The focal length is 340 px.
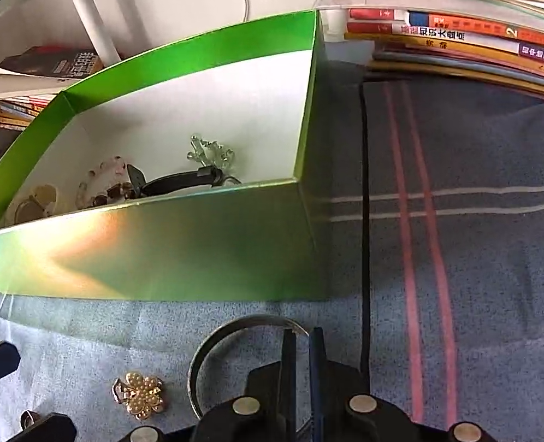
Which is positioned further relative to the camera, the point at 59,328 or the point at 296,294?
the point at 59,328

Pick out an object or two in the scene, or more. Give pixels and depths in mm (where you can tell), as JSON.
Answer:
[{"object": "silver bangle", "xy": [222, 336]}, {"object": "green box", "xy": [133, 253], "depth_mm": 132}]

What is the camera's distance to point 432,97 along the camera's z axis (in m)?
0.214

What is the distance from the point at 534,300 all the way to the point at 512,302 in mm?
13

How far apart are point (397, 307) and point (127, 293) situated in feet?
0.444

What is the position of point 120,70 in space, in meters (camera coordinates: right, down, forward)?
(-0.145, -0.144, 0.274)

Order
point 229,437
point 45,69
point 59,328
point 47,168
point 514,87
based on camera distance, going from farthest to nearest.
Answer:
point 45,69, point 47,168, point 514,87, point 59,328, point 229,437

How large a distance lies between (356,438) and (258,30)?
0.887 ft

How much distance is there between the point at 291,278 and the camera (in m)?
0.134

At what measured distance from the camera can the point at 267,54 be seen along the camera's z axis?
0.838 ft

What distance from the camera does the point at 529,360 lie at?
9.8 centimetres

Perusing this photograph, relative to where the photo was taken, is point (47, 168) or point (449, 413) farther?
point (47, 168)

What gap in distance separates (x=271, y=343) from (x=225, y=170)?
12.4cm

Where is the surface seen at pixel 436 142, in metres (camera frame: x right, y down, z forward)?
(0.102, -0.052, 0.190)

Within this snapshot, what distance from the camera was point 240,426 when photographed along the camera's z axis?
2.70 inches

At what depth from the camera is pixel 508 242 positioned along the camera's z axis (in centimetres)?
13.3

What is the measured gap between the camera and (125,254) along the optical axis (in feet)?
0.438

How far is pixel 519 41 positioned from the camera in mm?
187
